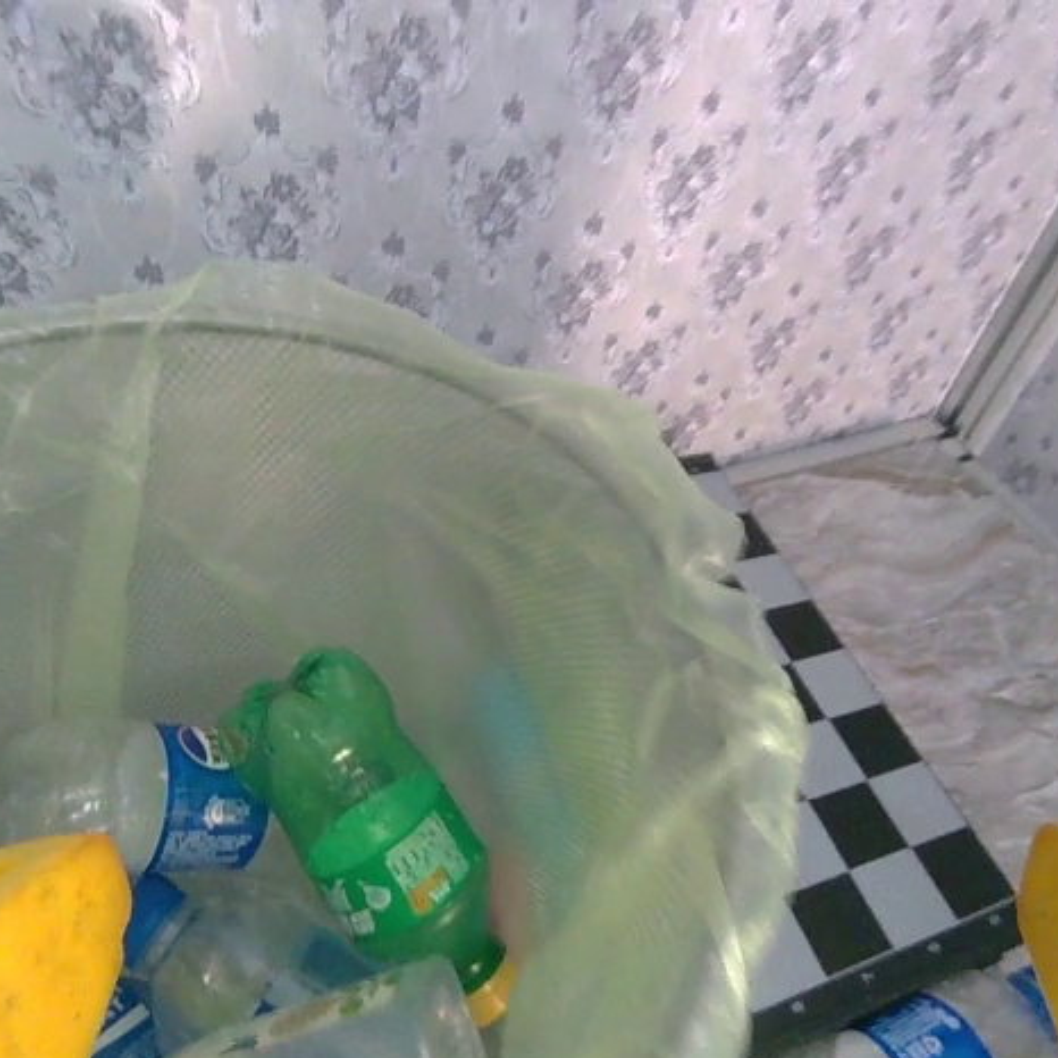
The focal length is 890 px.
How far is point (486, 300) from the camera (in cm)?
49.9
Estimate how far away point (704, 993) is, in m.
0.157
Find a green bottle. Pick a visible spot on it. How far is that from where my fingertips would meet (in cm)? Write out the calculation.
Where the fingertips would meet: at (568, 881), depth ≈ 9.3 cm
Green bottle: at (314, 743), depth ≈ 32.0 cm
Ahead = object depth - fingertip depth = 32.0 - 9.3 = 22.7 cm
Right of the fingertips ≈ -8.8 cm
Down from the fingertips ≈ 3.6 cm
Straight-line distance = sqrt(ahead^2 + right^2 + down^2) = sqrt(22.7^2 + (-8.8)^2 + 3.6^2) = 24.6 cm
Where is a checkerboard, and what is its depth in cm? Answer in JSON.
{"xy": [900, 907], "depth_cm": 43.2}
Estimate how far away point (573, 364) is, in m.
0.565
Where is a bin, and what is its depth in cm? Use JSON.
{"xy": [103, 509], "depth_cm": 28.3}
